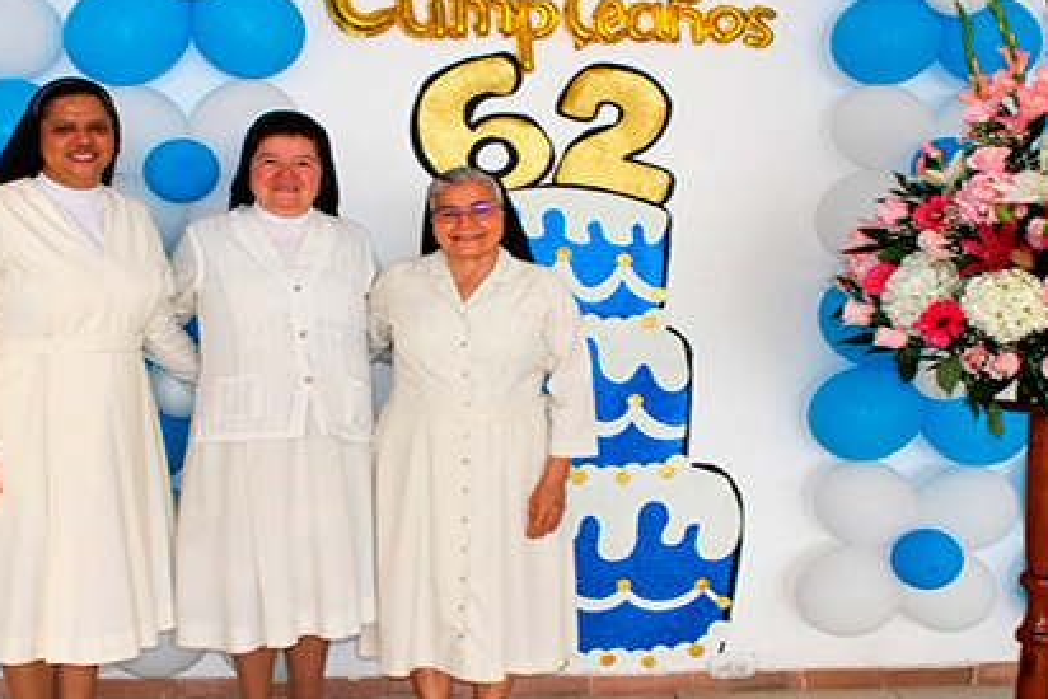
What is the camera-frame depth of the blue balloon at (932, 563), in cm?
366.2
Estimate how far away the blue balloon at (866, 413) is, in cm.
362.5
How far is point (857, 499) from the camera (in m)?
3.709
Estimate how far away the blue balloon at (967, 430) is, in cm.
372.9
